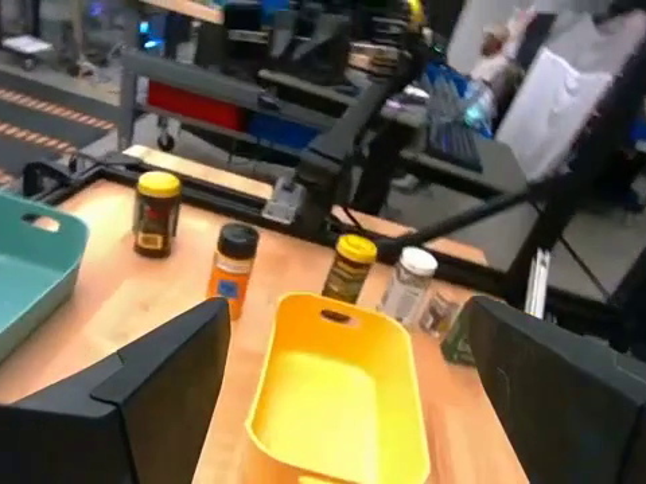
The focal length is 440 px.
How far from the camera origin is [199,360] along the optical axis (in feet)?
0.283

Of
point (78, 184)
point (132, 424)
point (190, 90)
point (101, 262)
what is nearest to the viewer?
point (132, 424)

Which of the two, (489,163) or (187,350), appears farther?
(489,163)

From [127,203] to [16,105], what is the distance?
9.256 feet

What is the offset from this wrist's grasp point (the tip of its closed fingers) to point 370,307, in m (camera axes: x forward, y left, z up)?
(0.522, -0.063, -0.074)

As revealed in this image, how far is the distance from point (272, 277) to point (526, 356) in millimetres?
553

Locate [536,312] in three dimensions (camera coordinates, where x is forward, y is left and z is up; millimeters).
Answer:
(685, -329, -109)

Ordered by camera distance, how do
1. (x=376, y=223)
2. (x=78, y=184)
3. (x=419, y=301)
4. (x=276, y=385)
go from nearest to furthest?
(x=276, y=385), (x=419, y=301), (x=78, y=184), (x=376, y=223)

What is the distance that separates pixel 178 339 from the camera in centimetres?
8.0

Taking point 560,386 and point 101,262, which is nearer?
point 560,386

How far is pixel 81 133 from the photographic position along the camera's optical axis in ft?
8.833

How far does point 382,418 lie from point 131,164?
59.4cm

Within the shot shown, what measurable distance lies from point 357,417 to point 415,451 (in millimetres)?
99

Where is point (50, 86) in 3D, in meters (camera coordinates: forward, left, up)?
(3.229, 2.088, 1.191)

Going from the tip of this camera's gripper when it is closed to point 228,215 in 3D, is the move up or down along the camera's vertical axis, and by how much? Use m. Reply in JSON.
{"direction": "up", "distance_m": 0.064}

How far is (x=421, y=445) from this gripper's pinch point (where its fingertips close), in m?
0.291

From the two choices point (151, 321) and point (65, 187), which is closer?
point (151, 321)

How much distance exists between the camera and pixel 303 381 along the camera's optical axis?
18.44 inches

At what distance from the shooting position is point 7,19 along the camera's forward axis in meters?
3.455

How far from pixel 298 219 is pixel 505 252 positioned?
457 mm

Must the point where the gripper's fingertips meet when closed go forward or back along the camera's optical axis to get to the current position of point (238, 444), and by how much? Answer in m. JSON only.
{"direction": "forward", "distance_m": 0.274}

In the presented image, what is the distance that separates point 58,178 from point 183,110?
182.2cm

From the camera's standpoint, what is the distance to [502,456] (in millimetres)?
466

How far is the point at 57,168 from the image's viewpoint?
2.106ft

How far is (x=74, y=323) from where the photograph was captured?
44.3 cm

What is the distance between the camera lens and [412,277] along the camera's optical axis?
57.9 cm

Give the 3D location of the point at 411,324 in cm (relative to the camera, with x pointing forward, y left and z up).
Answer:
(61.9, -12.3, -11.7)
